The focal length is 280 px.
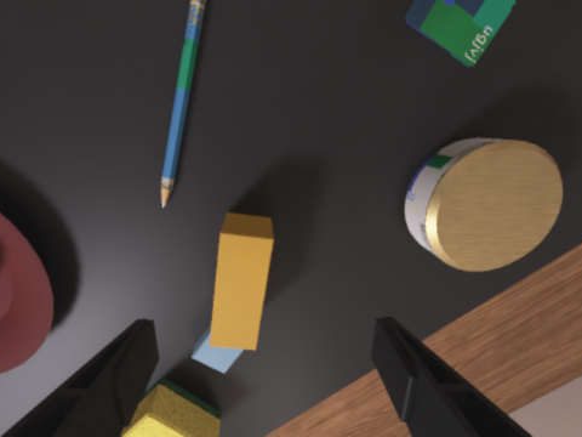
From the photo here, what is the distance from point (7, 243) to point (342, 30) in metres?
0.26

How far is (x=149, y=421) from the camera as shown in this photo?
0.21 metres

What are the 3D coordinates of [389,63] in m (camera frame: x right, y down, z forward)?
(0.061, -0.096, 0.178)

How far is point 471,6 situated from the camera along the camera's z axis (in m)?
0.17

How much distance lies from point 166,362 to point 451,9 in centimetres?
32.4

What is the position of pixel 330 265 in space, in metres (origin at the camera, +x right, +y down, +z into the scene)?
(0.030, 0.037, 0.219)

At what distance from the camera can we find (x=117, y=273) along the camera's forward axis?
0.20 metres

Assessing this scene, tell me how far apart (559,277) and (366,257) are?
1461 millimetres

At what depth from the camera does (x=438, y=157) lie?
18.9cm

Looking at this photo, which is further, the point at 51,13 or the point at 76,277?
the point at 76,277

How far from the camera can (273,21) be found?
163mm

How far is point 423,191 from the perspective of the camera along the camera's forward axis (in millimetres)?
184

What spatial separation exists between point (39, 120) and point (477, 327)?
155.7cm

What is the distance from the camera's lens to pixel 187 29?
0.15 m

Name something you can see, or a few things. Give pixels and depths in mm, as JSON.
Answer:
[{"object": "block", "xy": [240, 281], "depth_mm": 170}, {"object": "can", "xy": [484, 202], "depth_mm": 176}, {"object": "pencil", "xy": [182, 95], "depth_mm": 162}]

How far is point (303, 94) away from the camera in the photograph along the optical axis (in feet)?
0.58
